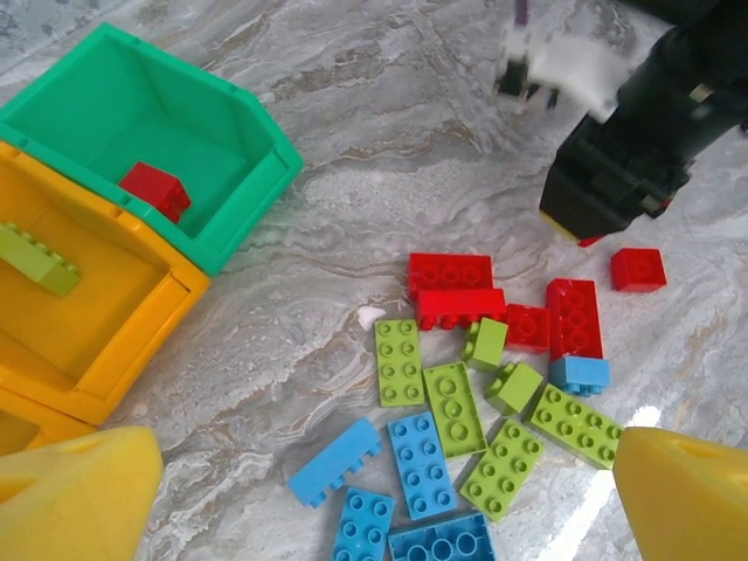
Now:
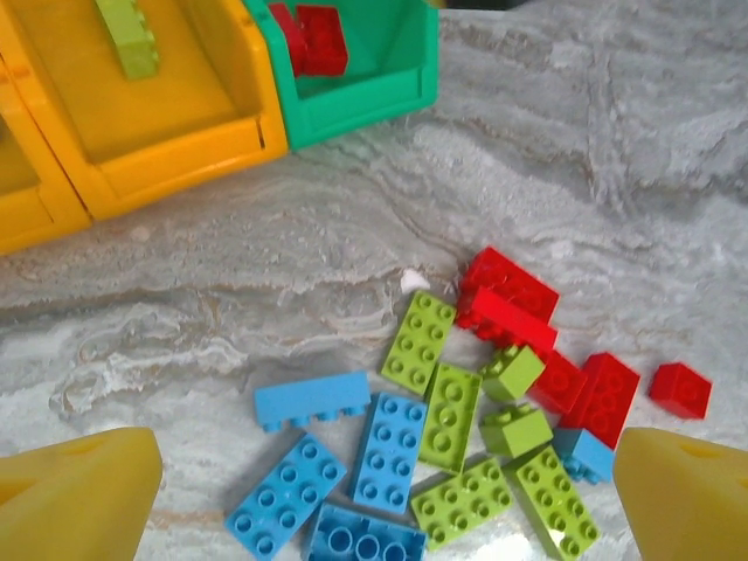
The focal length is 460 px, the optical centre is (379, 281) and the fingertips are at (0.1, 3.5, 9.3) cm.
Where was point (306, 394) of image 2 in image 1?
[333, 457]
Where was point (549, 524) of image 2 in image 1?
[579, 446]
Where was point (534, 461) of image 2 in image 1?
[541, 403]
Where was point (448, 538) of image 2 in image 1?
[505, 504]
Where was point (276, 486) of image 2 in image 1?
[346, 544]
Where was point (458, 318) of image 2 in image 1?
[420, 324]
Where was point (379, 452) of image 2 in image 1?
[411, 471]
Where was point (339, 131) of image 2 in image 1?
[242, 236]
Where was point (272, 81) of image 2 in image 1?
[163, 241]
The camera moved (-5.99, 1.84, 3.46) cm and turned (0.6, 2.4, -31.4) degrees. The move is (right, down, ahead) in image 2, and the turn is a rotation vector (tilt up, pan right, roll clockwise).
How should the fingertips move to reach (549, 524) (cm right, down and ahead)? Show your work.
Match in image 1: (579, 446)
Lens distortion: small
Corrected for the turn = (579, 446) rotated by (-0.6, -2.4, 31.4) degrees = (444, 524)
Disparity in x = 444 − 549 = -105 px
Pixels from centre = 444 − 379 = 65 px
Depth = (focal length × move right − pixels from centre × move ahead) / disparity = (460 × (-5.99) − 65 × 3.46) / (-105) = (-2755.4 − 224.9) / (-105) = -2980.3 / (-105) = 28.4 cm
Right of the camera ≈ 10.6 cm
Down from the camera ≈ 15.2 cm
From the fingertips = (right, down, depth) − fingertips = (10.6, 15.2, 28.4) − (0.1, 3.5, 9.3) = (10.5, 11.7, 19.1) cm
Would the fingertips close on that exact spot? no
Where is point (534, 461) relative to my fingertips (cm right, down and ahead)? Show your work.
Match in image 1: (541, 403)
Lens distortion: small
Corrected for the turn = (541, 403) rotated by (-0.6, -2.4, 31.4) degrees = (434, 468)
Disparity in x = 434 − 534 = -100 px
Pixels from centre = 434 − 379 = 55 px
Depth = (focal length × move right − pixels from centre × move ahead) / disparity = (460 × (-5.99) − 55 × 3.46) / (-100) = (-2755.4 − 190.3) / (-100) = -2945.7 / (-100) = 29.5 cm
Right of the camera = (x − centre x) × depth / focal length = (534 − 379) × 29.5 / 460 = 9.9 cm
Down from the camera = (y − centre y) × depth / focal length = (461 − 281) × 29.5 / 460 = 11.5 cm
From the fingertips = (right, down, depth) − fingertips = (9.9, 11.5, 29.5) − (0.1, 3.5, 9.3) = (9.8, 8.0, 20.2) cm
Would the fingertips close on that exact spot? no
